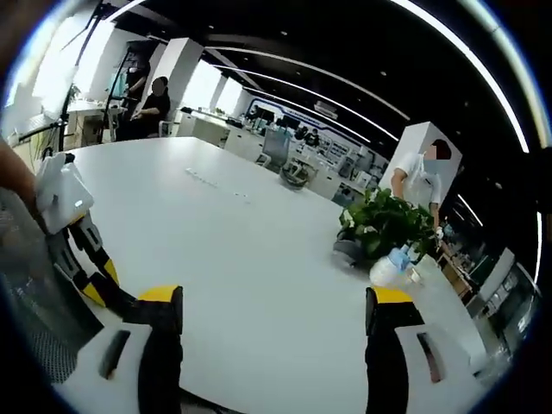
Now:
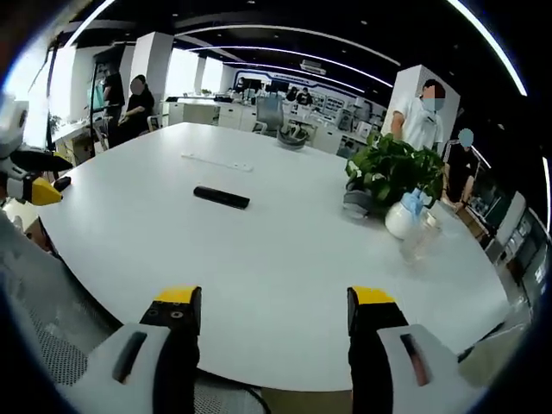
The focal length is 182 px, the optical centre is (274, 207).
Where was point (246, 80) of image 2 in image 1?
[259, 109]
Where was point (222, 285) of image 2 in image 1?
[202, 309]
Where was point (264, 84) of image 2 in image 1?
[276, 117]
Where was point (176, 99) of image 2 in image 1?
[190, 111]
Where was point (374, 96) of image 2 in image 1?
[379, 147]
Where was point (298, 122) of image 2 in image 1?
[301, 162]
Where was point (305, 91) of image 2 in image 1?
[315, 132]
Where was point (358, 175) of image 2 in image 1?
[350, 225]
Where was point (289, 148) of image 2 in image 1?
[288, 187]
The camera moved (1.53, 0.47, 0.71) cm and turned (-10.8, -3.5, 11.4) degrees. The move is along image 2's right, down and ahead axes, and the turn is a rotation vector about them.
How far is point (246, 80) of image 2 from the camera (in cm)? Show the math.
Match in image 1: (259, 109)
Lens distortion: too large to triangulate
Depth ≈ 408.1 cm
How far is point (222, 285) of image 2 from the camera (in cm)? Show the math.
Match in image 1: (202, 309)
Lens distortion: too large to triangulate
Depth ≈ 26.0 cm
